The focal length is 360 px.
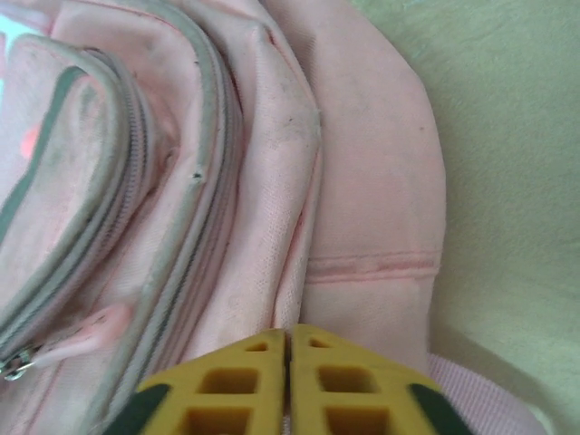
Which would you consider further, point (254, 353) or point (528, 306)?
point (528, 306)

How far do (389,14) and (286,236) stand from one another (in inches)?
4.15

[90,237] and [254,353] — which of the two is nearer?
[254,353]

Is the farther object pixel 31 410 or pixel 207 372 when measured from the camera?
pixel 31 410

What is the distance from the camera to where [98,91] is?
0.425ft

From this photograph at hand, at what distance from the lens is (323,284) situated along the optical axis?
10.1cm

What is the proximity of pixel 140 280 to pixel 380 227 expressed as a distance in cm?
7.8

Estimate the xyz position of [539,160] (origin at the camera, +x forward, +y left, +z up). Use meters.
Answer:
(0.108, -0.077, 0.017)

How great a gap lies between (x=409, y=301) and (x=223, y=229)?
61 mm

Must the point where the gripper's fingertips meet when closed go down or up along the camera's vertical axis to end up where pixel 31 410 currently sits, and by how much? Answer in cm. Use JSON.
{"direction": "down", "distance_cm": 3.8}

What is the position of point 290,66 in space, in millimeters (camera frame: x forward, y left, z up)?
(109, 0, 46)

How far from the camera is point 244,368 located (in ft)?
0.235

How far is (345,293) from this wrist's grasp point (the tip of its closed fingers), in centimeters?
2.1

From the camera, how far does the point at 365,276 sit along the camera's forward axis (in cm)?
10.2

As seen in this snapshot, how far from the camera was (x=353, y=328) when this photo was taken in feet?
0.329

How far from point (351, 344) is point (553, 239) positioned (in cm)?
7.4

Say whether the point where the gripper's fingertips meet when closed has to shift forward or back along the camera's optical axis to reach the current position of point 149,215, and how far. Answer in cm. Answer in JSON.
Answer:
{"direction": "forward", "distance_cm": 3.0}

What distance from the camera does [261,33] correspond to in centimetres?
11.1

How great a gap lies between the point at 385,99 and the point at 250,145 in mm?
45

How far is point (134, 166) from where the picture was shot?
122 mm

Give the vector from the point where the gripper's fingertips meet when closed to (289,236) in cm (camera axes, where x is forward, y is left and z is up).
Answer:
(0.2, 0.2, 3.0)

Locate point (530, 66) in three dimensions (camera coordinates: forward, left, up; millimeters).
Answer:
(110, -75, 47)

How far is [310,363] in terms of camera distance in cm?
7.2

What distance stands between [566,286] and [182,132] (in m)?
0.132

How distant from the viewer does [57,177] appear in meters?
0.147
